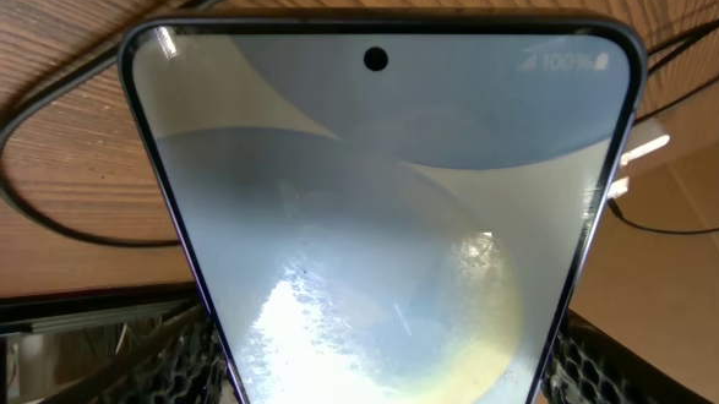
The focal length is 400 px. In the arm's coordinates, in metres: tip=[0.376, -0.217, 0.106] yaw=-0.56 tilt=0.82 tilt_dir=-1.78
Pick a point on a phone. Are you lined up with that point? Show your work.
Phone: at (385, 145)
Where the gripper would land if lowered vertically: (389, 324)
Offset right in the picture: about 0.008 m
Offset up in the picture: about 0.042 m
Picture right, in the arm's axes = (cos(yaw), sin(yaw)) = (cos(-0.56), sin(-0.56)) = (0.847, -0.531)
Picture up, in the arm's axes = (-sin(yaw), cos(yaw)) = (0.531, 0.847)
Move = offset right * picture right + offset up * picture up = 0.008 * (0.847, -0.531) + 0.042 * (0.531, 0.847) = (0.029, 0.031) m
Goal = tip + move = (0.376, -0.217) + (0.029, 0.031) = (0.405, -0.186) m
Length of the move = sqrt(0.029^2 + 0.031^2) = 0.042 m
Lined up (within 0.02 m)? 0.042 >= 0.02, so no
